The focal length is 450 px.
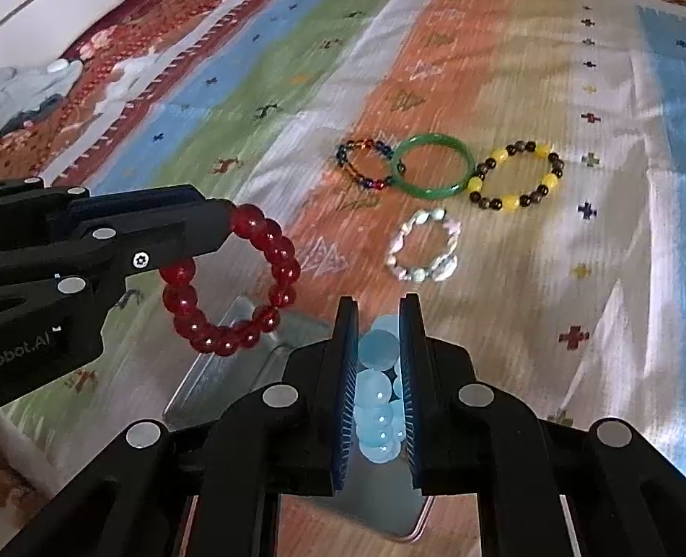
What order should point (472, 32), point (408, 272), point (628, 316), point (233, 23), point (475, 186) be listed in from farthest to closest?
point (233, 23) > point (472, 32) > point (475, 186) > point (408, 272) > point (628, 316)

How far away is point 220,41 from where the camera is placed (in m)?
0.601

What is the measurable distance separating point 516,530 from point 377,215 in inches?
12.41

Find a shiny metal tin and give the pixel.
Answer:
[236,362]

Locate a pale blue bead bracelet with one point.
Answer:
(376, 398)

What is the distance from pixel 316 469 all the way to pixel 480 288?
9.83 inches

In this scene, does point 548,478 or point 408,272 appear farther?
point 408,272

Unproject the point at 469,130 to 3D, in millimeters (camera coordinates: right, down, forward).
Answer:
(117, -136, 384)

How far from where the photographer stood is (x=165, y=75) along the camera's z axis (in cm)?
57.5

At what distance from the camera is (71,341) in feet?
0.271

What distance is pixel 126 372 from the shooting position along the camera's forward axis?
1.010 ft

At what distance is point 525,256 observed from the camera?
30.3cm

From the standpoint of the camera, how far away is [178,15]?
707 mm

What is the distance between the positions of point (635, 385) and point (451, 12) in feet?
1.726

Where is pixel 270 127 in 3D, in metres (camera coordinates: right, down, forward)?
(-0.078, -0.155, 0.441)

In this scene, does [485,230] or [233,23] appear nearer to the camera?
[485,230]

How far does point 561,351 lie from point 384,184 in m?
0.203

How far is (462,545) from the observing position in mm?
204

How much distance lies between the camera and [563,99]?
0.379 m
